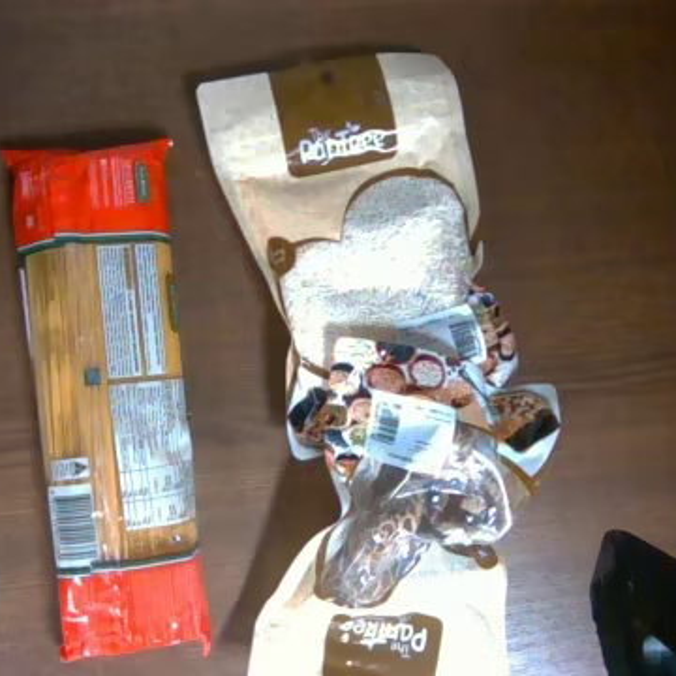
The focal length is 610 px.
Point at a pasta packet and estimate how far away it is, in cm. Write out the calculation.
Pixel: (109, 395)
Endpoints: (39, 405), (185, 393)
Span in the image = sqrt((185 - 39)^2 + (405 - 393)^2) = 146 px
Physical span ≈ 8.1 cm
Depth = focal length * physical span / span in the image = 610 * 8.1 / 146 = 33.8 cm
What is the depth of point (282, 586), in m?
0.354
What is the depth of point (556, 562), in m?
0.396
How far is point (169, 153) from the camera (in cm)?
38.1
